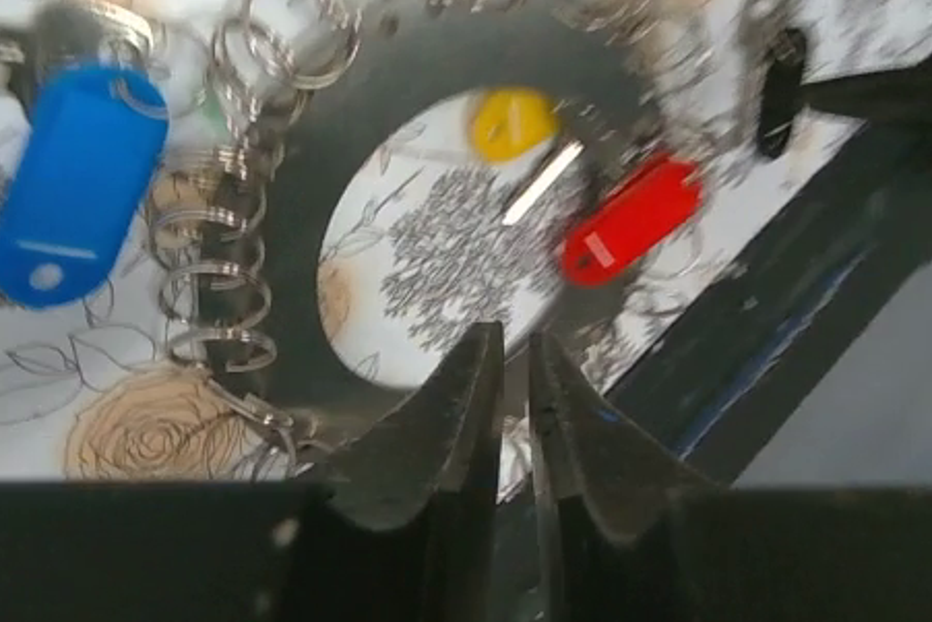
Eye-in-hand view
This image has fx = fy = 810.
(1) How long is the red-tagged key @ (658, 197) from one end to the other?
Solution: Looks like 5.1 centimeters.
(2) Work out whether the yellow tag @ (517, 116) or the blue tag @ (89, 162) is the more distant one.
Solution: The yellow tag is deeper.
(3) Depth reading at the red-tagged key @ (658, 197)?
Solution: That's 23.7 centimeters.
(4) What would a ruler say the blue tag @ (89, 162) is, lengthwise?
Solution: Roughly 4.8 centimeters at its longest.
